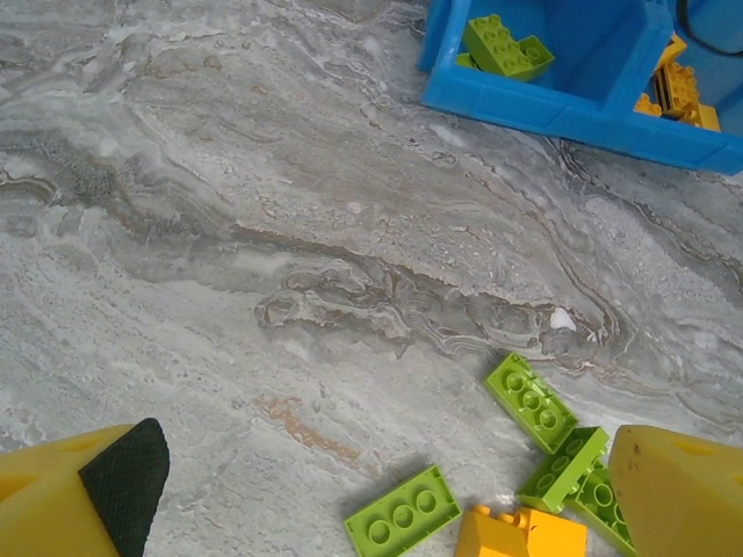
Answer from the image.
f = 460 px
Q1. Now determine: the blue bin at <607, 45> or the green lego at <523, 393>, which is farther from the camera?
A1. the blue bin

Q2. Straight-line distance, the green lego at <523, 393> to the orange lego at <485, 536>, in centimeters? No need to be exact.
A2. about 9 centimeters

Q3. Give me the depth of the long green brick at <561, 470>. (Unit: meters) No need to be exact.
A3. about 0.28 meters

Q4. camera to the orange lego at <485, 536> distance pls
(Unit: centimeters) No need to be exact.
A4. about 25 centimeters

